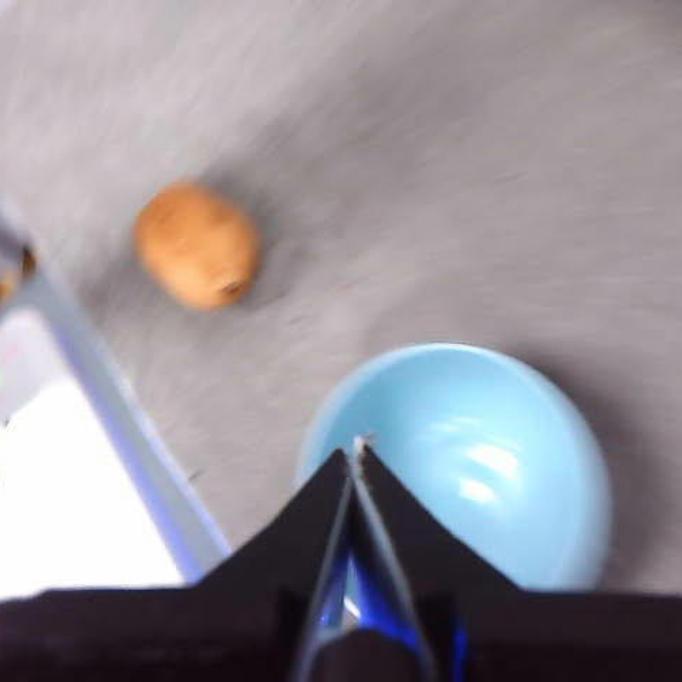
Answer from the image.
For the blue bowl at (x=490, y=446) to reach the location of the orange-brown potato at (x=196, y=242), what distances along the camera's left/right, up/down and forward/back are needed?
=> Left: 15.7 centimeters, then up: 10.8 centimeters, then forward: 5.5 centimeters.
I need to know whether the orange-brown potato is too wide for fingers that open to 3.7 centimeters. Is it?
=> Yes.
